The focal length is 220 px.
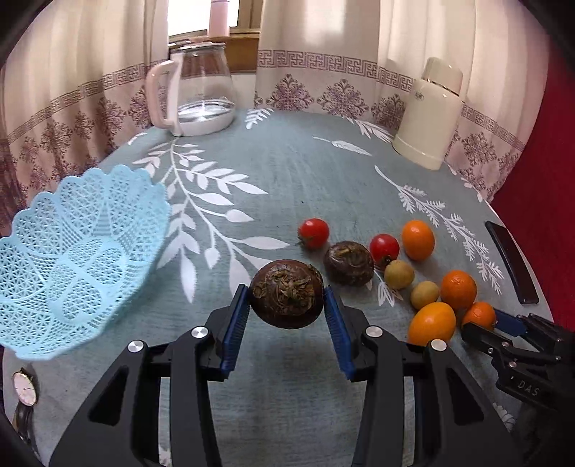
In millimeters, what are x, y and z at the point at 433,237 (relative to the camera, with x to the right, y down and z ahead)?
(150, 2, 188)

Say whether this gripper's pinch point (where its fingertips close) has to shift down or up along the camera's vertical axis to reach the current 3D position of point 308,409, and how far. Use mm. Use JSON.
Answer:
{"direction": "down", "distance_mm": 72}

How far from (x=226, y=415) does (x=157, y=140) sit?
1.448 feet

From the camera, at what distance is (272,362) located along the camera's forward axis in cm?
12.6

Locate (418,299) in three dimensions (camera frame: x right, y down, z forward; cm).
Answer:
(11.1, 5.3, 15.4)

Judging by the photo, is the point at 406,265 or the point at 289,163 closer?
the point at 406,265

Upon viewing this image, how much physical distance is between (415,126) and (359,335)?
45.0 centimetres

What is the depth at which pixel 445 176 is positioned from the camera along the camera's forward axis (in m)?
0.369

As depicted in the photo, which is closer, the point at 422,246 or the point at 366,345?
the point at 366,345

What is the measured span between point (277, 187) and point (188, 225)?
0.114 metres

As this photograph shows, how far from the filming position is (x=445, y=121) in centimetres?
31.4

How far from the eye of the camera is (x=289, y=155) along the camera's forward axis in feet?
1.063

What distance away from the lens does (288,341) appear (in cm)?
13.8

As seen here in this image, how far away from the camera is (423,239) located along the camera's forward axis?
185 millimetres

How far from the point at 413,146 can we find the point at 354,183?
0.742 feet

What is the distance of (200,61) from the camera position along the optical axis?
293 mm

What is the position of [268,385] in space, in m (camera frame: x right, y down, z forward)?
(-0.010, 0.093, 0.114)

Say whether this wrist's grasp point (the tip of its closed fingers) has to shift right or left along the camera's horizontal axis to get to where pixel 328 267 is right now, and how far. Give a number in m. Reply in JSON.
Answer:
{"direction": "right", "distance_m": 0.035}

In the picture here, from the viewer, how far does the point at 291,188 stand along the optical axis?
0.263 meters

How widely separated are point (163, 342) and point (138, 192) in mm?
143

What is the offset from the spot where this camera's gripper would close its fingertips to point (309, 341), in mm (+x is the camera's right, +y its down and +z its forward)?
(17, 38, 9)

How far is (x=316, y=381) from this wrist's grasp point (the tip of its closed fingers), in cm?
6.3

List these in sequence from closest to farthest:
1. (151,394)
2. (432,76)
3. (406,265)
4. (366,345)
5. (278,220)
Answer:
1. (151,394)
2. (366,345)
3. (406,265)
4. (278,220)
5. (432,76)

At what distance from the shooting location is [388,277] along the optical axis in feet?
0.555

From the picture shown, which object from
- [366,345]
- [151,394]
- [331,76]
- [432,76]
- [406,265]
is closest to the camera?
[151,394]

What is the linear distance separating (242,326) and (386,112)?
71.0 cm

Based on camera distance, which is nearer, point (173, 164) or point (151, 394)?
point (151, 394)
